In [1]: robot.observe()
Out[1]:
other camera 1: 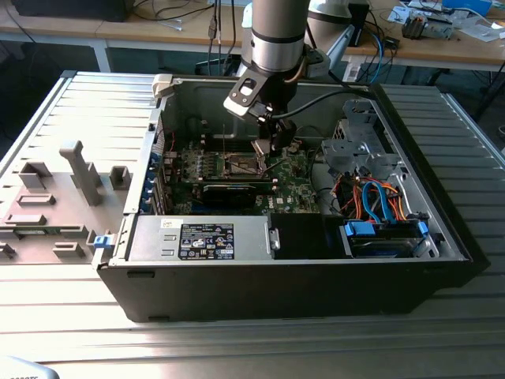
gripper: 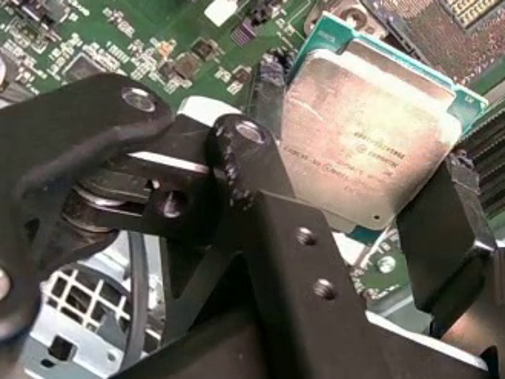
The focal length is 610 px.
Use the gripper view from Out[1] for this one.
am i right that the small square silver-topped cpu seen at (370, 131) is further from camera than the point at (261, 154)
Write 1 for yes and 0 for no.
1

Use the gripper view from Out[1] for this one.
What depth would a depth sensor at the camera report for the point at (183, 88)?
227 millimeters

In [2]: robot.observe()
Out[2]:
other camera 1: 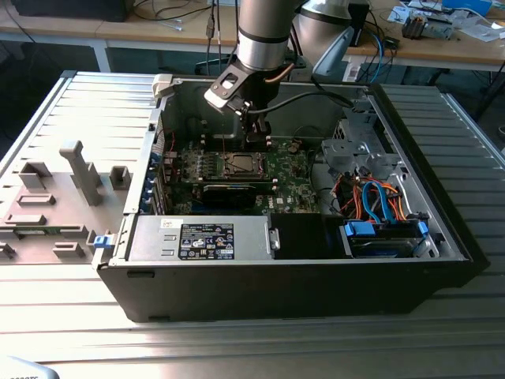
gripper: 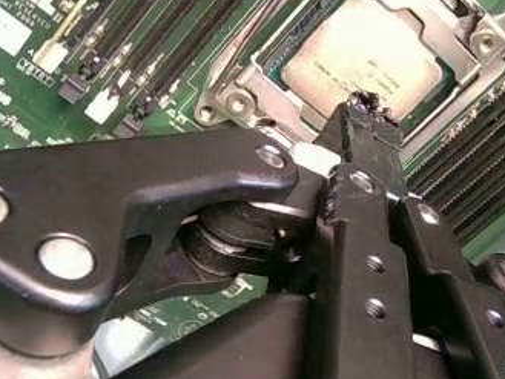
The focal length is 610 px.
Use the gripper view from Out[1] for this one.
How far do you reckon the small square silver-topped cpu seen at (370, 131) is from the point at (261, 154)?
38 millimeters

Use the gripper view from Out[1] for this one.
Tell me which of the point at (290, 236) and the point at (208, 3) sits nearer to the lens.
the point at (290, 236)

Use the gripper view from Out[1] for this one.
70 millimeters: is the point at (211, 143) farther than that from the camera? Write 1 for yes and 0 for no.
1

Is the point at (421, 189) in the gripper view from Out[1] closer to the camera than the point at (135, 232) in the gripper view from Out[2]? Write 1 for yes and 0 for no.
0

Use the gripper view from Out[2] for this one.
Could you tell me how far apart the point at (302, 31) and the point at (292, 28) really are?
4 millimeters

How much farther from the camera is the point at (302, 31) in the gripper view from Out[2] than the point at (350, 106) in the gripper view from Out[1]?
56 millimeters

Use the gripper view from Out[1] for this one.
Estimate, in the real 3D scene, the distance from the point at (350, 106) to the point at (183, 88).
102 millimeters

